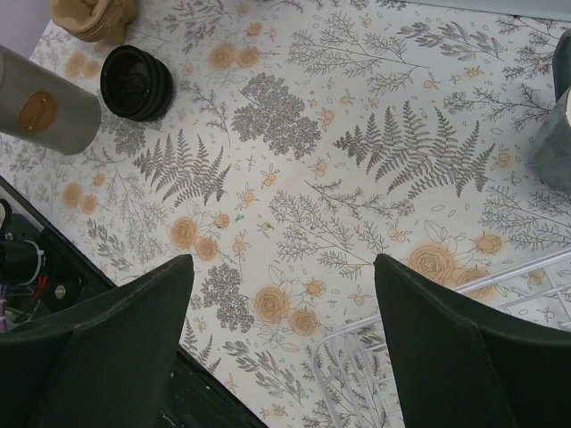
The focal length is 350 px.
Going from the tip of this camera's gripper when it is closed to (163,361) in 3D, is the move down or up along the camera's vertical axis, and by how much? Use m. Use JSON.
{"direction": "down", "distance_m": 0.028}

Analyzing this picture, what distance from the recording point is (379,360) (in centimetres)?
34.2

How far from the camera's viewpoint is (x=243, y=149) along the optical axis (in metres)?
0.432

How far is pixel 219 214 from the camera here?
429mm

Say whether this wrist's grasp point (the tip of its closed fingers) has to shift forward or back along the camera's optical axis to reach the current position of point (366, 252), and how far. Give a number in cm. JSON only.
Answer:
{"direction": "forward", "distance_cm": 21.3}

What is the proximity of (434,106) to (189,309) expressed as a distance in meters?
0.359

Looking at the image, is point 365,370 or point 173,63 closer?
point 365,370

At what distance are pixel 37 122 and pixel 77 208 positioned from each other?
12.9 centimetres

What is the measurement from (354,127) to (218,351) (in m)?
0.297

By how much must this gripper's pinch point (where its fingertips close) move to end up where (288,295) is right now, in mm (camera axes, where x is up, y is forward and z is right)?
(-66, 235, 4)

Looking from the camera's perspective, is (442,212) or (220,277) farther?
(220,277)

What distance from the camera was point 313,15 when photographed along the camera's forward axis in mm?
424

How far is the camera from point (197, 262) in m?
0.430

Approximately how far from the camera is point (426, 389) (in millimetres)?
95

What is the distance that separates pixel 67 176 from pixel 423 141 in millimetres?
509

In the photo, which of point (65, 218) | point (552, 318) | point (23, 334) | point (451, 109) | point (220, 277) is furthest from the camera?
point (65, 218)

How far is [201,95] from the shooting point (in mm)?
466

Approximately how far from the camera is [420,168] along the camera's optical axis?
355 millimetres

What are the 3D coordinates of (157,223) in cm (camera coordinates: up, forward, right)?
(-0.7, 46.1, -16.9)

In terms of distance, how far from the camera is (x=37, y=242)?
525 mm

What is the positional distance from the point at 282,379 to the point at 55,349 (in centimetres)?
34.7

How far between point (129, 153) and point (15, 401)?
488 mm

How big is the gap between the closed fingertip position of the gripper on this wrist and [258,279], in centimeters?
25.7

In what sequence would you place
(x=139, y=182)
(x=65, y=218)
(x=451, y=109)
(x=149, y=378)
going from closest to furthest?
(x=149, y=378), (x=451, y=109), (x=139, y=182), (x=65, y=218)

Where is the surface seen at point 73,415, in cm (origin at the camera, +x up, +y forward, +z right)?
(-4.0, 7.0, -4.3)

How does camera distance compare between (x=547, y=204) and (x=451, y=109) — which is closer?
(x=547, y=204)

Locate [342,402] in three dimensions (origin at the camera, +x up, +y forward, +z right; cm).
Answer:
(-18.5, 34.9, 5.6)
